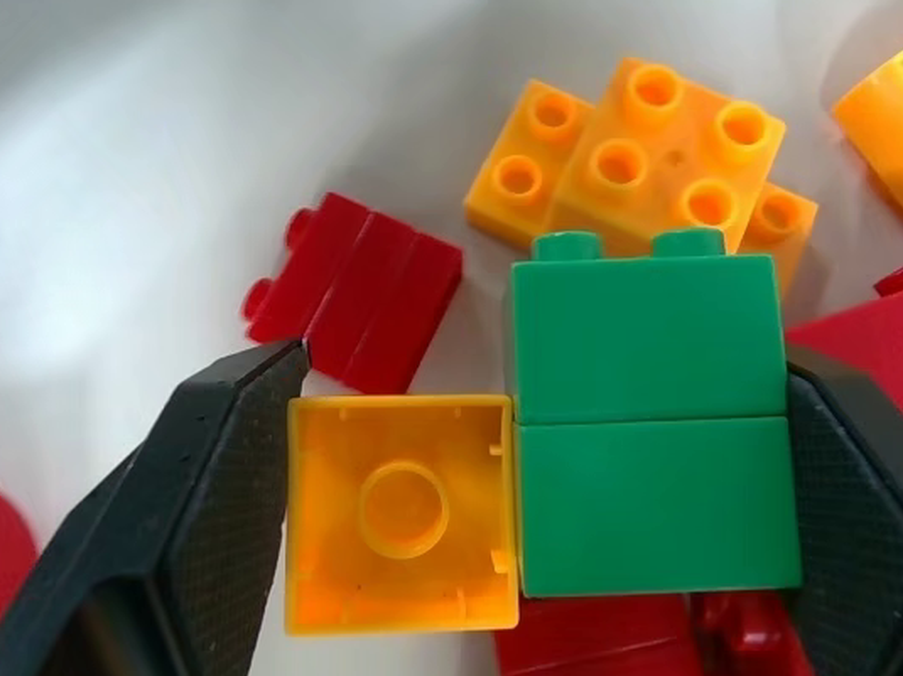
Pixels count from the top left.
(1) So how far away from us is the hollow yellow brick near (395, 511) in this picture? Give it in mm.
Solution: roughly 87 mm
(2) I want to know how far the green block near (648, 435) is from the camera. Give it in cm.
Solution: roughly 8.1 cm
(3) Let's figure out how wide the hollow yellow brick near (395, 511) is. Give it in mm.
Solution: roughly 29 mm
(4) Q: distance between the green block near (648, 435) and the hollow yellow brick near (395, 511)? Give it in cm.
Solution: roughly 3.4 cm
